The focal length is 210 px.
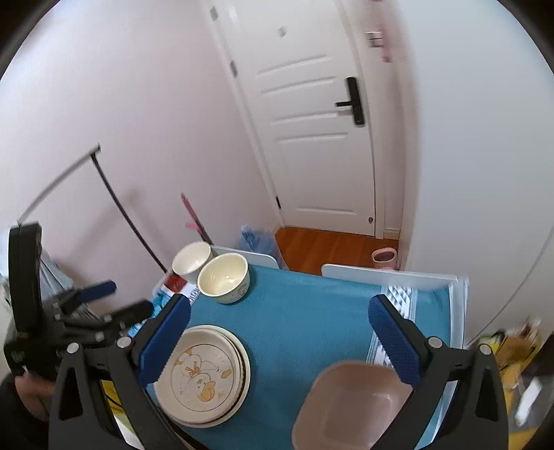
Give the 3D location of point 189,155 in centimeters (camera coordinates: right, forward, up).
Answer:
(-46.9, 100.4, 42.8)

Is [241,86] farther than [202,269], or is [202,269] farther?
[241,86]

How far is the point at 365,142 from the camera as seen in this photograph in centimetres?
105.1

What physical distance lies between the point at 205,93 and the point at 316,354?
4.371ft

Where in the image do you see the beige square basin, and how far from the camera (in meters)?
[349,408], 0.208 meters

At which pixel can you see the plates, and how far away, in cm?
(204, 377), 29.3 cm

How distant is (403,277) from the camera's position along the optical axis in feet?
1.059

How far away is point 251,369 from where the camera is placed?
0.302 metres

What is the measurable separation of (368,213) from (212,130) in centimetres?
114.8

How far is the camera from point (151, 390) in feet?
0.921

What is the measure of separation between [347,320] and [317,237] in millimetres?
1336

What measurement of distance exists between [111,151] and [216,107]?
689 millimetres

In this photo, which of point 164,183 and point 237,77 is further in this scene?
point 237,77

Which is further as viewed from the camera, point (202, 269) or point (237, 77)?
point (237, 77)

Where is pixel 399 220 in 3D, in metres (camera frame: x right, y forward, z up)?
(0.835, 1.283, 0.107)

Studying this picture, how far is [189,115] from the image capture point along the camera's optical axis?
3.110ft

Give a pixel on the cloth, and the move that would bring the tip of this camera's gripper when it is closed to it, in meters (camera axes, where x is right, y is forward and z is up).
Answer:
(305, 311), offset (0.049, 0.237, -0.099)

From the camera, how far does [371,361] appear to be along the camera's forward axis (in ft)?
0.848

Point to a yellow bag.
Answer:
[519,349]

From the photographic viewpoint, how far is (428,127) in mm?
281

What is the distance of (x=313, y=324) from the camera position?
1.121ft
